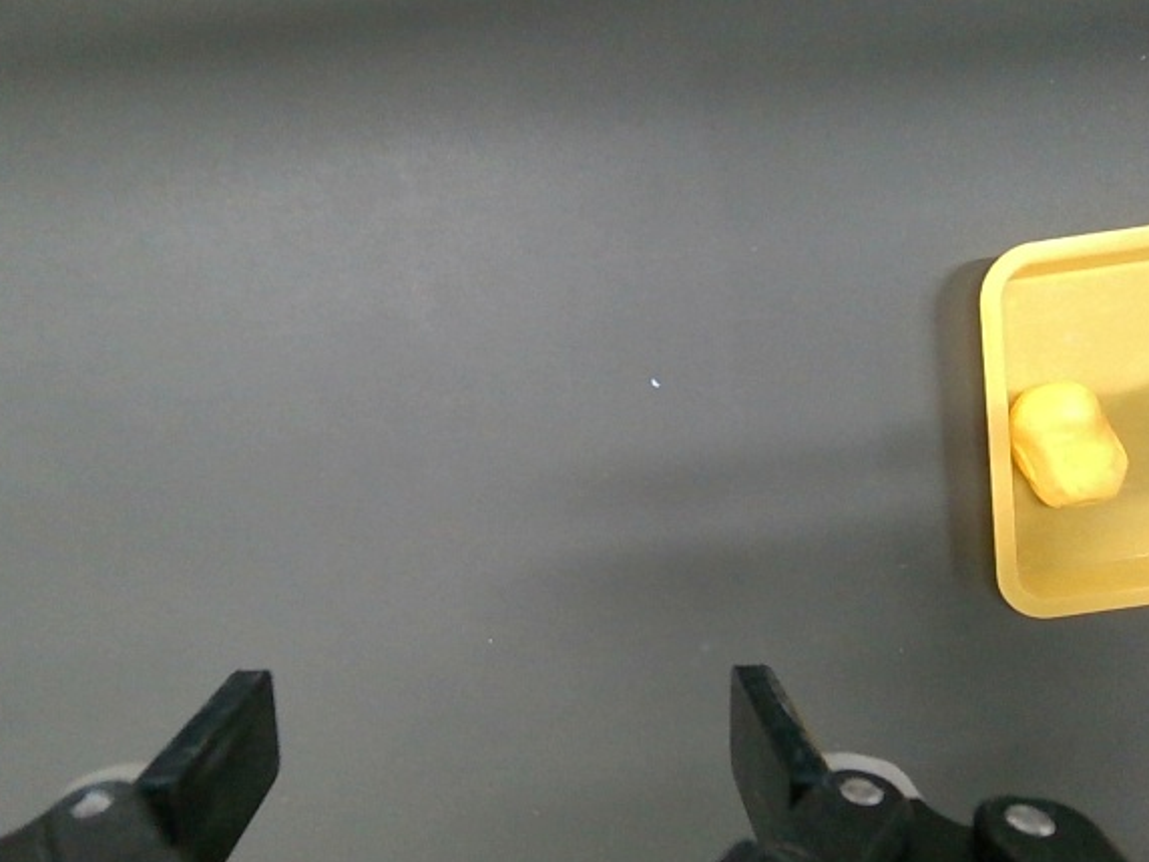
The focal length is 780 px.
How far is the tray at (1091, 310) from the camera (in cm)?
54.9
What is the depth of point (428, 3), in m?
0.52
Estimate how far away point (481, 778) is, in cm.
60.2
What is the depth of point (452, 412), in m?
0.56
